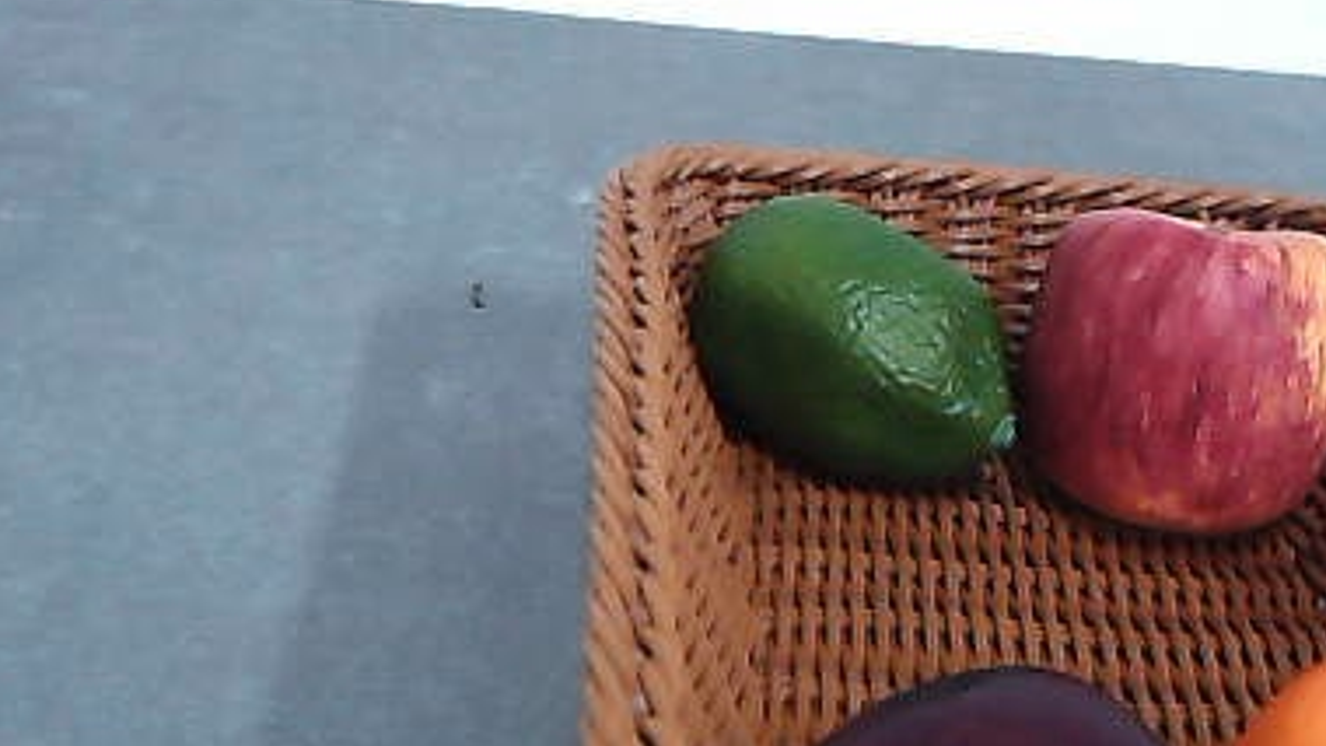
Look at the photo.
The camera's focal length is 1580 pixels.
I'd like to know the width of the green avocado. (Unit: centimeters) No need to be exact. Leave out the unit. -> 6
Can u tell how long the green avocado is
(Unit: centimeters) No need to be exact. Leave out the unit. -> 8
